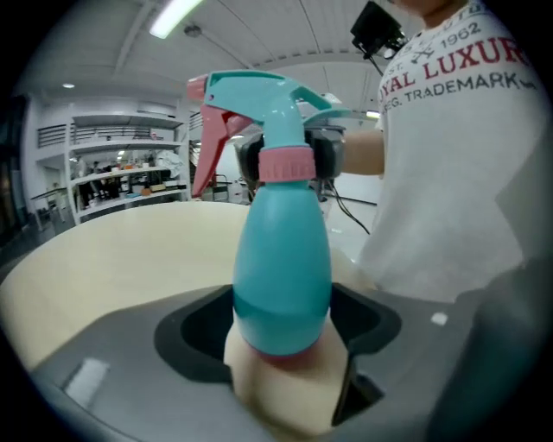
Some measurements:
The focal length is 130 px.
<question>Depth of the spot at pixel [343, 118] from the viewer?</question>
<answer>Estimated at 10.3 feet.</answer>
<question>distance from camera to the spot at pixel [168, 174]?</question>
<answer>About 6.2 feet.</answer>
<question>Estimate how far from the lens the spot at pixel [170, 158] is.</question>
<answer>I'd say 5.7 feet.</answer>
